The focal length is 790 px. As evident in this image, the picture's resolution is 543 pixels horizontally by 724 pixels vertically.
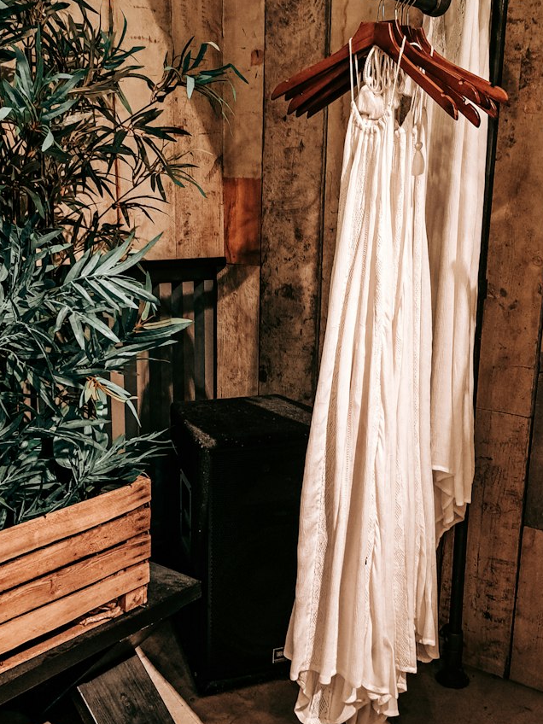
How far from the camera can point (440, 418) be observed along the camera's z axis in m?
1.84

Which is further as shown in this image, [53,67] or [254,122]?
[254,122]

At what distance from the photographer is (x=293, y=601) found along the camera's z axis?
215 cm

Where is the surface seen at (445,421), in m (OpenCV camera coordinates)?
(0.41, 0.14, 1.84)

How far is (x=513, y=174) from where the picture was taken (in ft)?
6.79

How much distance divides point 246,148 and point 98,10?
0.61 m

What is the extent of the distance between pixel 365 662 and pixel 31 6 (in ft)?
5.00

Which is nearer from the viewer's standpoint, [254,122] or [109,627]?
[109,627]

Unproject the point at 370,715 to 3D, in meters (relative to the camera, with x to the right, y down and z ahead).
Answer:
(0.23, 0.83, 1.83)

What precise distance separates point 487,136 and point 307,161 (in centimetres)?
74

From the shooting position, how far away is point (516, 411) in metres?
2.12

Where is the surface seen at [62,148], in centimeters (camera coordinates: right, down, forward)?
(-44, -45, 171)

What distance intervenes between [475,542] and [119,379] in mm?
1186

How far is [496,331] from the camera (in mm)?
2132

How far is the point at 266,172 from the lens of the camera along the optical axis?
8.49 feet

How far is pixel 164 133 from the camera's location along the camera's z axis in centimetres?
194

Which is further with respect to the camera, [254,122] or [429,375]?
[254,122]

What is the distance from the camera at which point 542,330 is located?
2.06 m

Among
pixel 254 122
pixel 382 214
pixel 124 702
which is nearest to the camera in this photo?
pixel 382 214

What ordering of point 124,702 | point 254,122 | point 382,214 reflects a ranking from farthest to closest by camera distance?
point 254,122 > point 124,702 > point 382,214

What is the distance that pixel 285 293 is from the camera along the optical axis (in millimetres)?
2602

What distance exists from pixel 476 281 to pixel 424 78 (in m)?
0.51

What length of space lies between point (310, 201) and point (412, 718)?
153 cm
